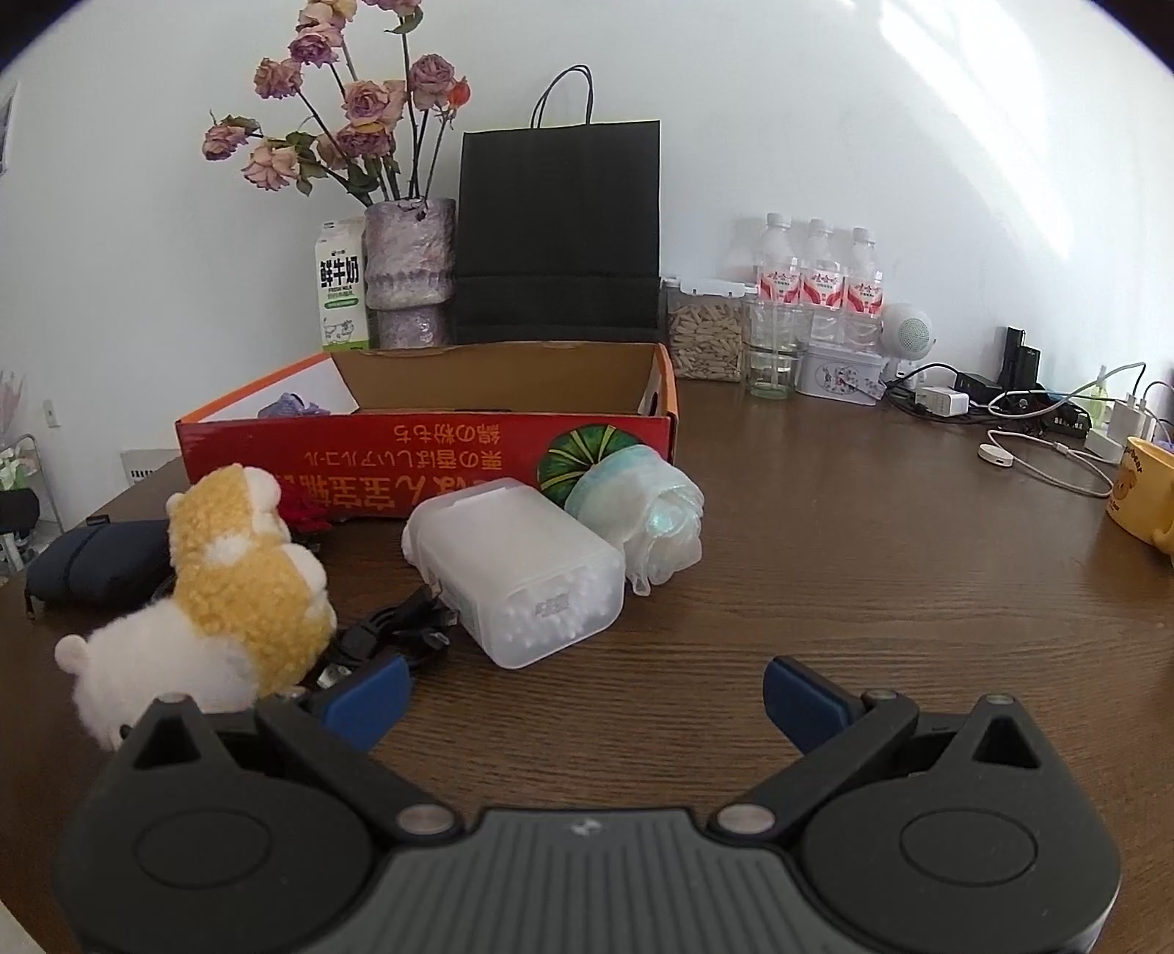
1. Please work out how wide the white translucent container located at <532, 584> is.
Width-wise, the white translucent container located at <532, 584> comes in at 6.3 cm.
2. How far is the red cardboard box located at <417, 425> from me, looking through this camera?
The red cardboard box located at <417, 425> appears at a camera distance of 27.7 cm.
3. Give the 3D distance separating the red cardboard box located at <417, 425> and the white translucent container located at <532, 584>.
The estimated distance from the white translucent container located at <532, 584> to the red cardboard box located at <417, 425> is 12.8 cm.
